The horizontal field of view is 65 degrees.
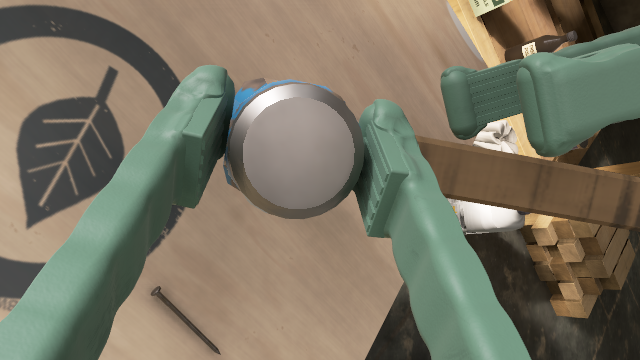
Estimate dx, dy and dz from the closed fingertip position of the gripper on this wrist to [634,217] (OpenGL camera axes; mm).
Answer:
(146, -34, -44)

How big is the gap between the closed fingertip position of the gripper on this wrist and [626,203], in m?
0.150

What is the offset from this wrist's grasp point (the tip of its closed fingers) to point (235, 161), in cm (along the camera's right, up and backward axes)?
(-1.5, -1.3, 2.9)

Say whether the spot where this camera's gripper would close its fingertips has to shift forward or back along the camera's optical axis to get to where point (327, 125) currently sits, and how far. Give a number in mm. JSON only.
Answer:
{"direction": "back", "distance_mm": 28}

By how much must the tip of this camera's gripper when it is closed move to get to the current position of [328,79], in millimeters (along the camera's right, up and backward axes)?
(17, 69, -260)

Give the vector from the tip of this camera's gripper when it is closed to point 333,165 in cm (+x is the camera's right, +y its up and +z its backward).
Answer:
(1.3, -1.4, 2.6)

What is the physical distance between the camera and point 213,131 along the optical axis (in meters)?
0.145

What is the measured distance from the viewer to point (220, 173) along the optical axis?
0.357 meters

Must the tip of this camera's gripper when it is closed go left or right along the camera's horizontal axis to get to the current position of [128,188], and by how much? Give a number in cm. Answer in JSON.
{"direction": "left", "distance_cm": 3.3}

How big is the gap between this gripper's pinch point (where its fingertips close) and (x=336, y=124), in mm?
31

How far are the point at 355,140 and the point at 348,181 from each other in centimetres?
1.2

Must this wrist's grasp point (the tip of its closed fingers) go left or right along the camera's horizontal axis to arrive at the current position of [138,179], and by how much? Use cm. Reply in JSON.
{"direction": "left", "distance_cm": 3.2}

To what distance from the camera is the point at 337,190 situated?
0.151 metres

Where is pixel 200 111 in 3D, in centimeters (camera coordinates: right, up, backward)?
(-3.4, 2.0, -14.4)

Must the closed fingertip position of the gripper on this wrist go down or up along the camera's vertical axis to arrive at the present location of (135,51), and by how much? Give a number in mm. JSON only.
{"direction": "up", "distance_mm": 66}

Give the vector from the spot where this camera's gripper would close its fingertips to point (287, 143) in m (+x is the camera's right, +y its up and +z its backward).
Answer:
(0.000, -0.007, 0.030)

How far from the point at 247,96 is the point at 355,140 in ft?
0.153

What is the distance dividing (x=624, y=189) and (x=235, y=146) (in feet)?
0.561

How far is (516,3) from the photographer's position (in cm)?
196.8

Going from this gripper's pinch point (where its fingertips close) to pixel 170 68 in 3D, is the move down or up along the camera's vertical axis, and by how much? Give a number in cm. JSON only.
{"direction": "up", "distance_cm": 5.8}
